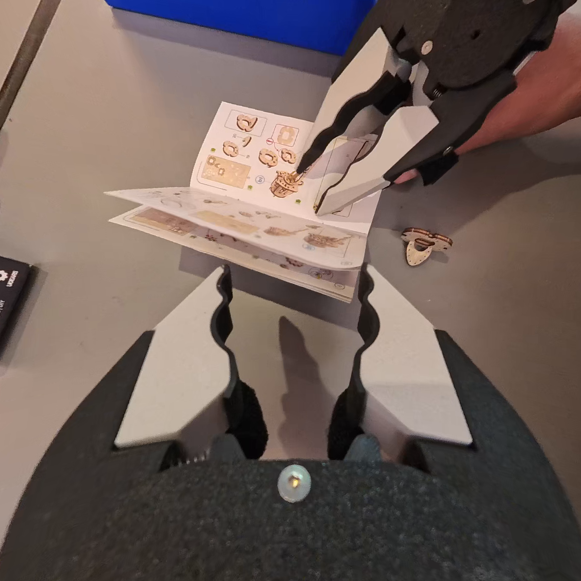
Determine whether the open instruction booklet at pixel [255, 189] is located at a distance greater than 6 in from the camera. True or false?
true
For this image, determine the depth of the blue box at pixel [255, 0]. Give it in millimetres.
Roughly 234 mm.
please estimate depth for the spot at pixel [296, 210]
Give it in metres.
Its depth is about 0.234 m.
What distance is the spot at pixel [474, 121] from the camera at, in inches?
That's 5.4 in.
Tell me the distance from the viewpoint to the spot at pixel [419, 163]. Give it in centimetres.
That's 16.0 cm.
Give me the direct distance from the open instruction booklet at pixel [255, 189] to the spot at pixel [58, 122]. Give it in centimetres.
Looks like 21.8 cm.
